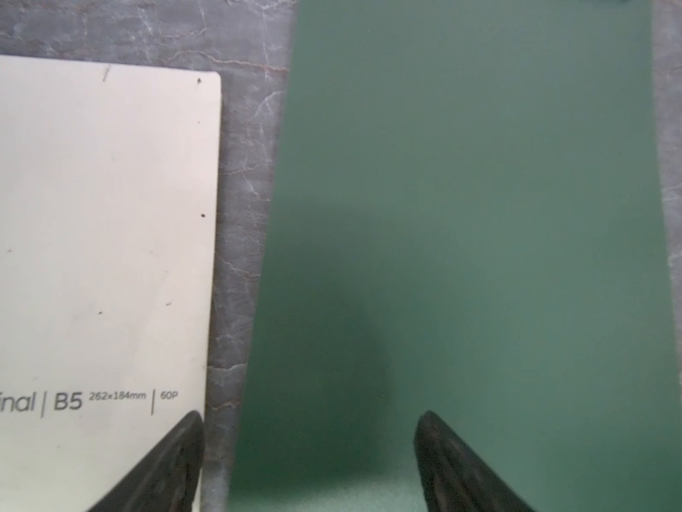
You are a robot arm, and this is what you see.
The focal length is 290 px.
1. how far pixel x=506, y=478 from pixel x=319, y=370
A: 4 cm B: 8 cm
B
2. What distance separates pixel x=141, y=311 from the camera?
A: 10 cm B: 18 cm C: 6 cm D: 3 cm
A
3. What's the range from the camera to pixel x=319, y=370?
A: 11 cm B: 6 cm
A
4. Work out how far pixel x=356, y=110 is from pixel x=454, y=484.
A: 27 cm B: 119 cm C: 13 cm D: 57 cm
C
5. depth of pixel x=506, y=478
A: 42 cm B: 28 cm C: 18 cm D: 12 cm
D
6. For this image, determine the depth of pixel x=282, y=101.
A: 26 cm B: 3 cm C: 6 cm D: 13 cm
D
